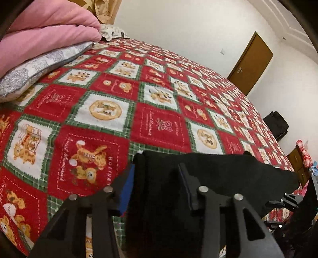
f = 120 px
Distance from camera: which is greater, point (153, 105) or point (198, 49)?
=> Point (198, 49).
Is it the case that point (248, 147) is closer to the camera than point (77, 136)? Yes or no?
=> No.
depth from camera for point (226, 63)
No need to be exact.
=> 191 centimeters.
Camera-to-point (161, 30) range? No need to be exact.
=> 149 centimeters.
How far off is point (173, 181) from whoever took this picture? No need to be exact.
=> 11 centimeters.
